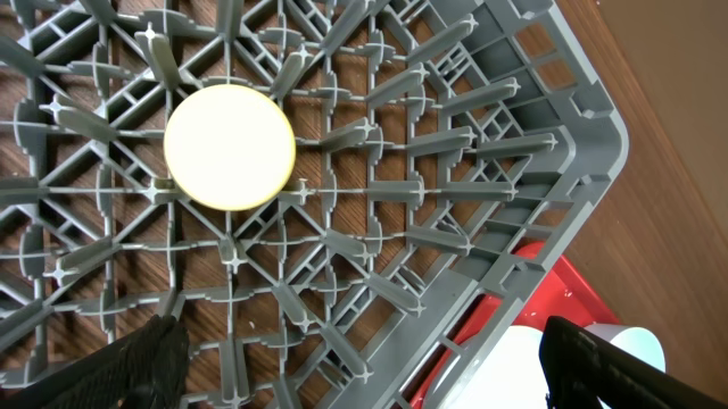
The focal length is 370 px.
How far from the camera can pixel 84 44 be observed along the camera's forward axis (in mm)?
234

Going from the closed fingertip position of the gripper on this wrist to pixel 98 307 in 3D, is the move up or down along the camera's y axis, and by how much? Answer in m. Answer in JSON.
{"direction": "down", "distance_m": 0.030}

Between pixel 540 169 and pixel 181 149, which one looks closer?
pixel 181 149

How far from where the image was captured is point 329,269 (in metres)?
0.29

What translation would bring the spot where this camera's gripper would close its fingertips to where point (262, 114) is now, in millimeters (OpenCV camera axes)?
(-46, -75, 73)

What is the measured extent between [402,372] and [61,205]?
0.837ft

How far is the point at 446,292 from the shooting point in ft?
1.00

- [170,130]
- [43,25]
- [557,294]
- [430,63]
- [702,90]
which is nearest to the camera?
[170,130]

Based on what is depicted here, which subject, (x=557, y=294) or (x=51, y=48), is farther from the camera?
(x=557, y=294)

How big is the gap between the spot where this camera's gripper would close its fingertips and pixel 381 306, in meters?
0.24

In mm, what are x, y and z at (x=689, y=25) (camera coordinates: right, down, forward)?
(421, -234, 474)

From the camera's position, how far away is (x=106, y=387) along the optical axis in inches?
2.65

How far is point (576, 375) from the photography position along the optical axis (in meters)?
0.08

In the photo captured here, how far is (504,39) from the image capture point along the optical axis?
0.976 feet

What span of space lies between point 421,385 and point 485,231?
0.15 meters

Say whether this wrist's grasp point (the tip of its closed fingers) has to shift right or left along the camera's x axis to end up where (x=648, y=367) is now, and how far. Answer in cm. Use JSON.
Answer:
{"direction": "right", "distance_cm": 5.3}

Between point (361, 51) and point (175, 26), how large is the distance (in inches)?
5.14

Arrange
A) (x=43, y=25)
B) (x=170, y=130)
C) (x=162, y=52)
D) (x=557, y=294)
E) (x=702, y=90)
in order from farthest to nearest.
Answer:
(x=702, y=90), (x=557, y=294), (x=43, y=25), (x=162, y=52), (x=170, y=130)

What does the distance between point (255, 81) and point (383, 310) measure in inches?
8.55

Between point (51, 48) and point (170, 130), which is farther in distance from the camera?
point (51, 48)

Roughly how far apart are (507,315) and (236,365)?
0.20 m

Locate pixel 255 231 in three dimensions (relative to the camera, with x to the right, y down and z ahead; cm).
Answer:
(-8.1, 1.9, 27.3)

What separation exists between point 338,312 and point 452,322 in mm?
89

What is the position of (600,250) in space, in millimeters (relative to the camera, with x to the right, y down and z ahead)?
(278, 53, 433)

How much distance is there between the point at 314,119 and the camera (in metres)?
0.29

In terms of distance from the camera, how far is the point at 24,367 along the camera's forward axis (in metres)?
0.23

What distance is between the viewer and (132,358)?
74mm
